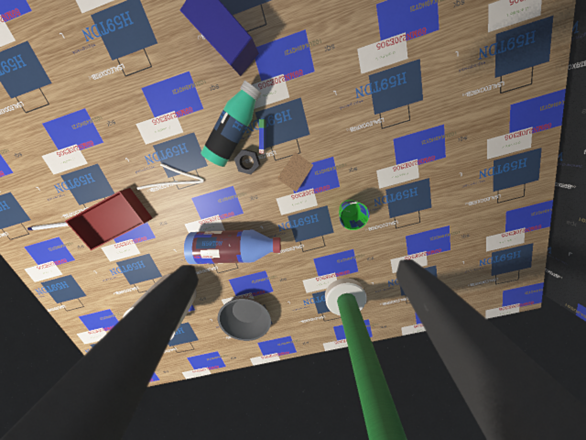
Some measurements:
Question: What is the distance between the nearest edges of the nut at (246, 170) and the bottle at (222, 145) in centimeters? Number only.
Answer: 0.7

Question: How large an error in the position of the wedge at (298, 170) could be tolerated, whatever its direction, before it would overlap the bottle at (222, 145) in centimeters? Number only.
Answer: 8.8

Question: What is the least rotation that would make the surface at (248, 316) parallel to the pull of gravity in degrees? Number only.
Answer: 90

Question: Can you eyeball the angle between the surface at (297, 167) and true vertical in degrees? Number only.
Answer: 69

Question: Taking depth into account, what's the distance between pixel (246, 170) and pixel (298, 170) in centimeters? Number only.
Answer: 9.3

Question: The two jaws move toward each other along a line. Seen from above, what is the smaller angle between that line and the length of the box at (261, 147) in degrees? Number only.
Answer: 86

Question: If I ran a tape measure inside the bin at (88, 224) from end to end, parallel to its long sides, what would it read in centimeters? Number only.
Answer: 12.9

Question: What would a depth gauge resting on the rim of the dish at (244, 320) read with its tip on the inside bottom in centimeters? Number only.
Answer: 2.9

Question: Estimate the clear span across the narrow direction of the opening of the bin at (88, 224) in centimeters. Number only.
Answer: 6.6

